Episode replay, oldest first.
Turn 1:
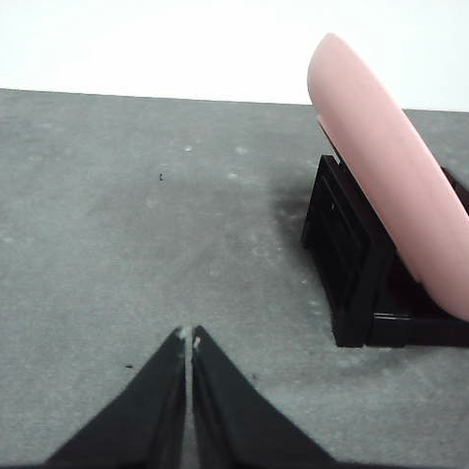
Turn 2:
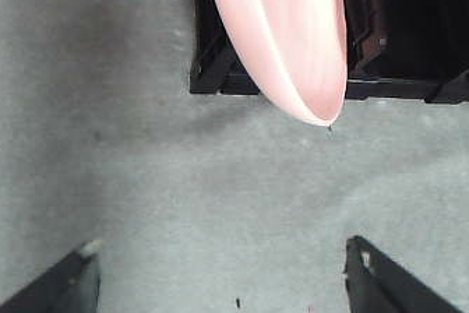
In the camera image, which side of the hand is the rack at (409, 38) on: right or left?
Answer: right
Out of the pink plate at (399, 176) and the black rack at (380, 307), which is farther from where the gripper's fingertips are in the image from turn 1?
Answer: black rack
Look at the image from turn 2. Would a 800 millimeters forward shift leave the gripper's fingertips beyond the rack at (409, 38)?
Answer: Yes
